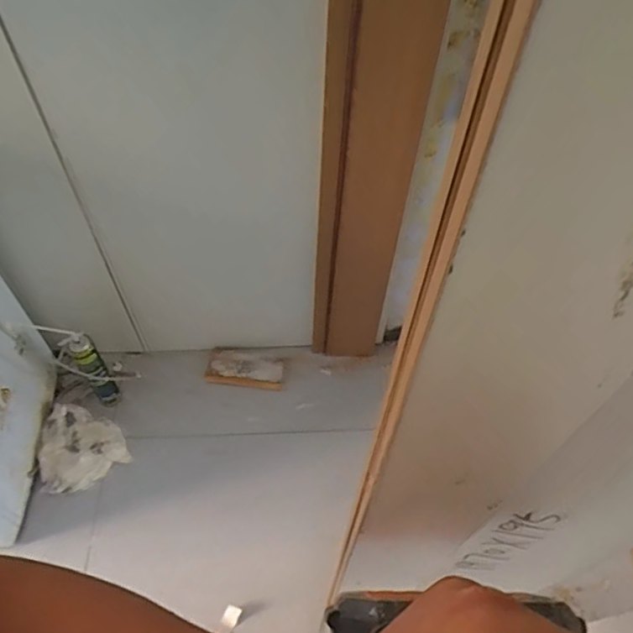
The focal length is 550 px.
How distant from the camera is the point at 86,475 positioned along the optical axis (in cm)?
152.3

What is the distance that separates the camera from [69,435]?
1.550m

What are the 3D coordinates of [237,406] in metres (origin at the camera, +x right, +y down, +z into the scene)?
(-0.244, 0.277, 1.677)

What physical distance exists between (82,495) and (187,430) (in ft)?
1.082

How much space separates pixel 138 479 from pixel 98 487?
10.5cm

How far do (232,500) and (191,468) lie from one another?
17.3cm

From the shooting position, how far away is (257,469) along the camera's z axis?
4.996 ft

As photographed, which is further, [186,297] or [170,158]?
[186,297]

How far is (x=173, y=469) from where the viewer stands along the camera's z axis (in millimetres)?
1562

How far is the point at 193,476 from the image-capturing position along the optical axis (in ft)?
5.065

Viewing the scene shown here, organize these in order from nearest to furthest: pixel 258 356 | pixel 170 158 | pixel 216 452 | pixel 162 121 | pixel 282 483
pixel 162 121 < pixel 170 158 < pixel 282 483 < pixel 216 452 < pixel 258 356

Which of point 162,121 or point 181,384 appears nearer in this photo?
point 162,121

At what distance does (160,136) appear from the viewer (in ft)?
3.652

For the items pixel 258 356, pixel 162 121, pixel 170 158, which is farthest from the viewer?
pixel 258 356

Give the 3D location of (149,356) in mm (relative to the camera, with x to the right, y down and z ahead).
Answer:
(-550, 132, 1802)

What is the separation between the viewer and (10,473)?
54.41 inches

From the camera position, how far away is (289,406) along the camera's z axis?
164.9cm

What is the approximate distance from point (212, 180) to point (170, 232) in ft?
0.785

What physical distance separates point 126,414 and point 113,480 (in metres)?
0.219

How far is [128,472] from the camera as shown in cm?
155.9

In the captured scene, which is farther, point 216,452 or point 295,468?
point 216,452

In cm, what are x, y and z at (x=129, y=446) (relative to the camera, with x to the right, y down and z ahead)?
(-56.5, 39.2, 165.0)

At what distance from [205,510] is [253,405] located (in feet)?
1.126
